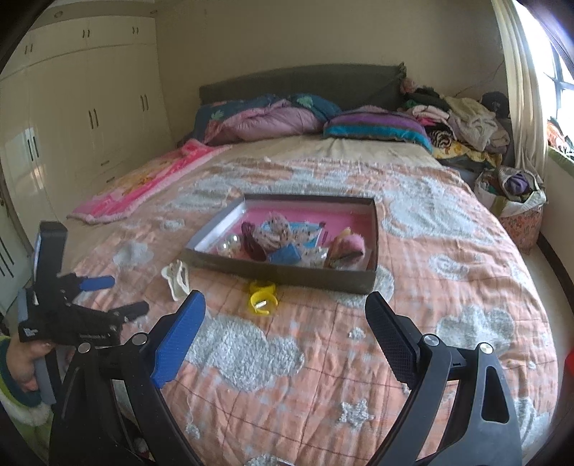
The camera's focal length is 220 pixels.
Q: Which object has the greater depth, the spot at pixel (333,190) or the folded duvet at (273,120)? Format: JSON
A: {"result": "folded duvet at (273,120)"}
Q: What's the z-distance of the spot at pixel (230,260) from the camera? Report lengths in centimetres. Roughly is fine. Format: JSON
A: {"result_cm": 31}
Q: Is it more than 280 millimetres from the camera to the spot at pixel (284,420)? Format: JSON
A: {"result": false}
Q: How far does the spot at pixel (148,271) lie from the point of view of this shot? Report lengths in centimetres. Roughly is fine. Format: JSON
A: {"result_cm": 35}
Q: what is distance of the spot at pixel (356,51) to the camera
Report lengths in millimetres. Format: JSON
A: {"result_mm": 1521}
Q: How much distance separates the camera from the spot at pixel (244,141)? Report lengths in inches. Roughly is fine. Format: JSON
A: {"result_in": 55}
